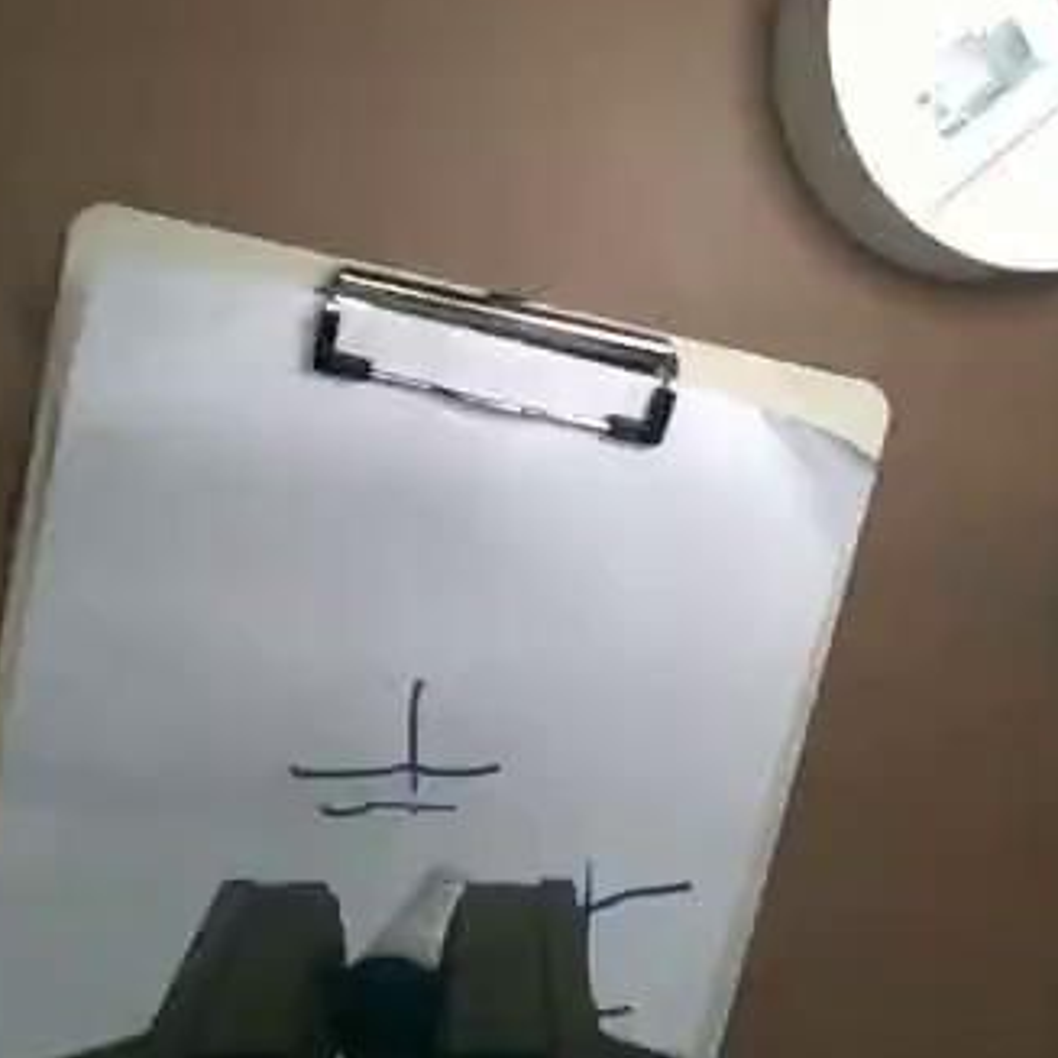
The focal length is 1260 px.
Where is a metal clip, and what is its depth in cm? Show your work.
Position in the image: (493, 357)
Edges: (316, 314), (676, 395)
Apparent size = √((676 − 316)² + (395 − 314)²) = 369 px
Real size ≈ 9.6 cm
Depth = focal length × real size / apparent size = 1260 × 9.6 / 369 = 32.8 cm
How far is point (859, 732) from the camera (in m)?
0.362
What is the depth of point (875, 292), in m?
0.340
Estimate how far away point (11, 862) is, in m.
0.335
